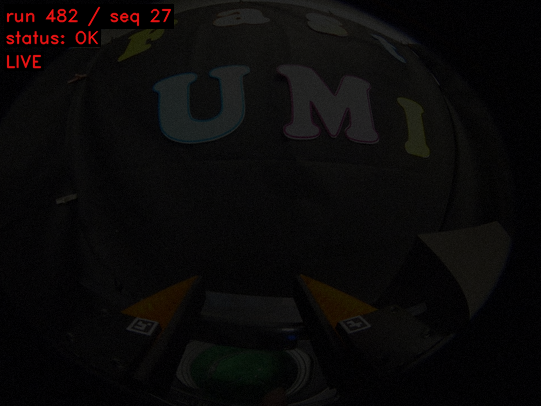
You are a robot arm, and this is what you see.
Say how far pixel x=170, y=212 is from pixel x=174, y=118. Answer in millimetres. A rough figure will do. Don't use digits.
Three hundred sixty-eight millimetres.
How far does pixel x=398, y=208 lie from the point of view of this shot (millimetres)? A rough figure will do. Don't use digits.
Six hundred nineteen millimetres.
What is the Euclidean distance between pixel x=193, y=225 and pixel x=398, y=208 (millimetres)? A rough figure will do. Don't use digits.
Seven hundred eighty-nine millimetres.
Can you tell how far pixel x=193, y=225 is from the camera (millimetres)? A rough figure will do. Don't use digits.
Five hundred ninety-three millimetres.
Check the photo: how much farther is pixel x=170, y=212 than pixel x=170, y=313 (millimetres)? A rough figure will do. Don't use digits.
Four hundred ninety-five millimetres.
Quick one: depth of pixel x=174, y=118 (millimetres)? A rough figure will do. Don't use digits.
Four hundred seventy-seven millimetres.
